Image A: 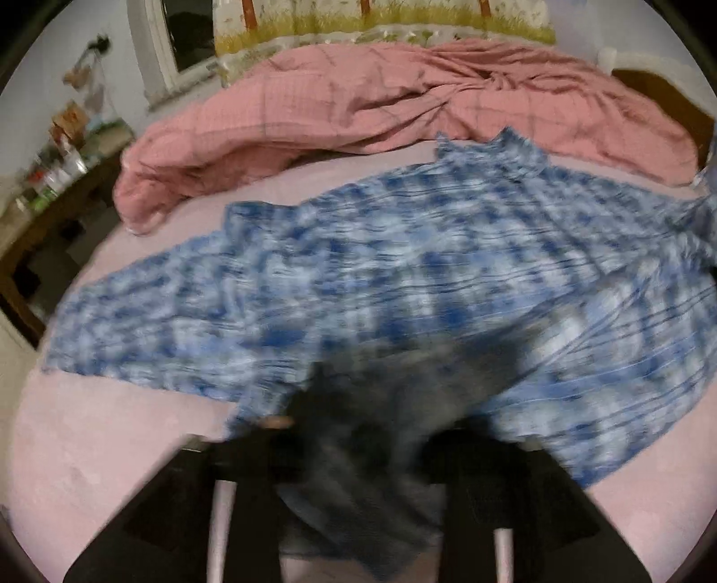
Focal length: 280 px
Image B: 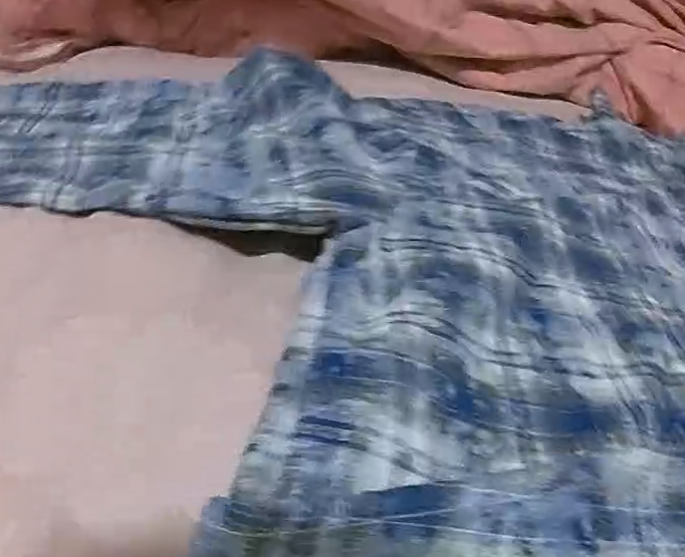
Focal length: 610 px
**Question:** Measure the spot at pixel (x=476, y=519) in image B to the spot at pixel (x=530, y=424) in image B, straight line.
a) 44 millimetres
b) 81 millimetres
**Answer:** a) 44 millimetres

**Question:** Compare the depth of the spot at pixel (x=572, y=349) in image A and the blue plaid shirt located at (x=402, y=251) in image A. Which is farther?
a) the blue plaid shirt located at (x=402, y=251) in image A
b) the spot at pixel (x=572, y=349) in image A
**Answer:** a) the blue plaid shirt located at (x=402, y=251) in image A

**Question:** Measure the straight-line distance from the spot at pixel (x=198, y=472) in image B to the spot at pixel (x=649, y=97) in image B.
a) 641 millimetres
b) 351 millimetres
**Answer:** a) 641 millimetres

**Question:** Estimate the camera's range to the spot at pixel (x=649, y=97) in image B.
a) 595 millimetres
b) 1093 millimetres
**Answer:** a) 595 millimetres

